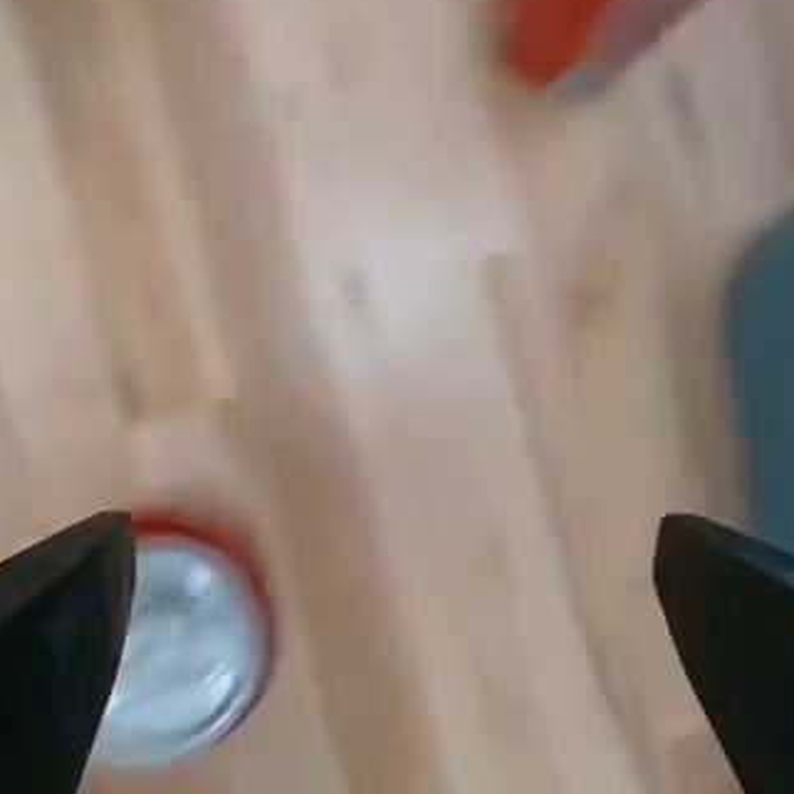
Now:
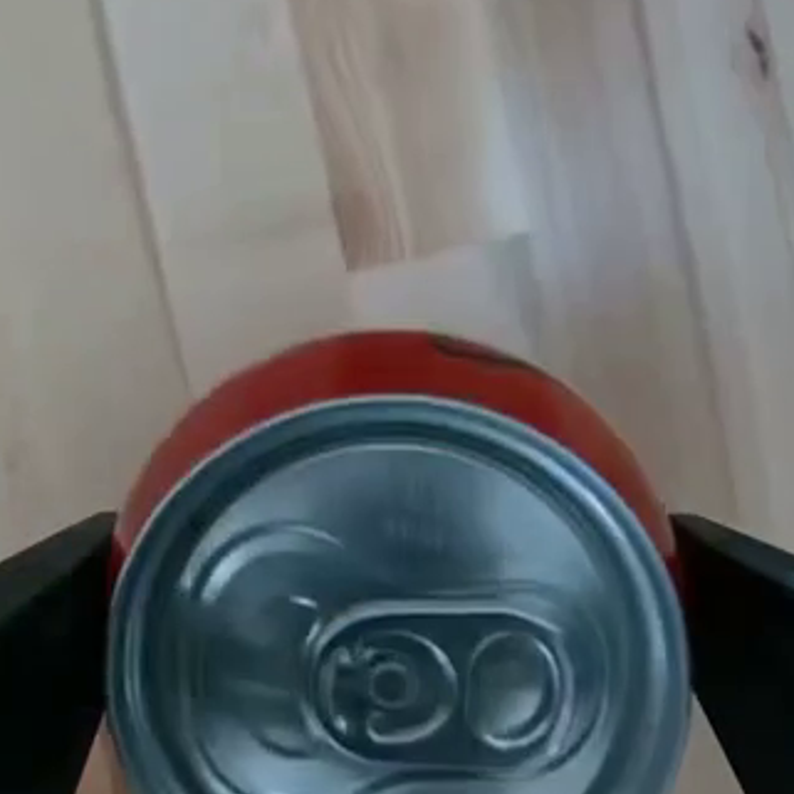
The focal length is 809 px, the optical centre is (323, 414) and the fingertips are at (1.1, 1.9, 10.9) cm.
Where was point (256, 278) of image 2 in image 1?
[67, 430]
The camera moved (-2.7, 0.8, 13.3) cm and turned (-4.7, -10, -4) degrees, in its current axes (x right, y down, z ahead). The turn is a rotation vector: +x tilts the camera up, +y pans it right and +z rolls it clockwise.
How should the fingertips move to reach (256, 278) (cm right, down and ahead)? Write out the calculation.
In image 1: (67, 430)
Lens distortion: small
Without the rotation = (67, 430) rotated by (4.7, 10, 4) degrees = (217, 352)
Parallax in y = 352 - 278 = 74 px
Pixels from centre = 352 - 414 = -62 px
Depth = (focal length · move down - pixels from centre · move ahead) / parallax = (809 · 0.8 - (-62) · 13.3) / 74 = (647.2 - (-824.6)) / 74 = 1471.8 / 74 = 19.9 cm
Right of the camera = (x - centre x) · depth / focal length = (256 - 323) · 19.9 / 809 = -1.6 cm
Down from the camera = (y - centre y) · depth / focal length = (278 - 414) · 19.9 / 809 = -3.3 cm
From the fingertips = (right, down, depth) - fingertips = (-1.6, -3.3, 19.9) - (1.1, 1.9, 10.9) = (-2.7, -5.2, 9.0) cm
Between the fingers? no
